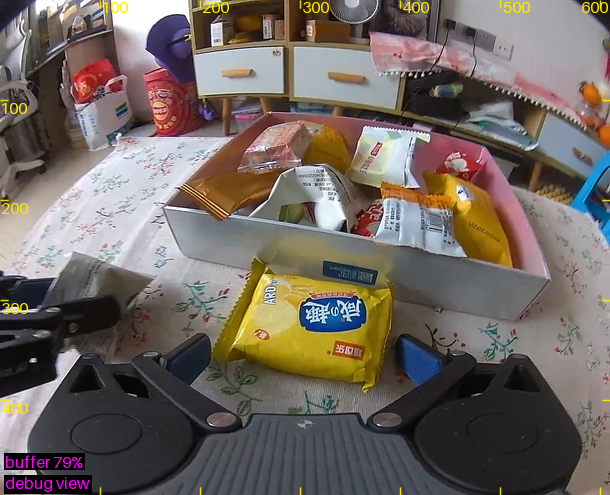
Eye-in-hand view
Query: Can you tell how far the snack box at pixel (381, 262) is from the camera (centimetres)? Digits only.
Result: 15.0
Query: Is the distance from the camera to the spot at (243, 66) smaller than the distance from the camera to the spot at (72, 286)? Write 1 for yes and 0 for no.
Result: 0
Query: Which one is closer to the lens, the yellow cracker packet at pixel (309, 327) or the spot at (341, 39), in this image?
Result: yellow cracker packet at pixel (309, 327)
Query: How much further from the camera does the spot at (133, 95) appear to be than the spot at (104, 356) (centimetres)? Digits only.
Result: 103.2
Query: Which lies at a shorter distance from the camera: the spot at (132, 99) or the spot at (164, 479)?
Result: spot at (164, 479)
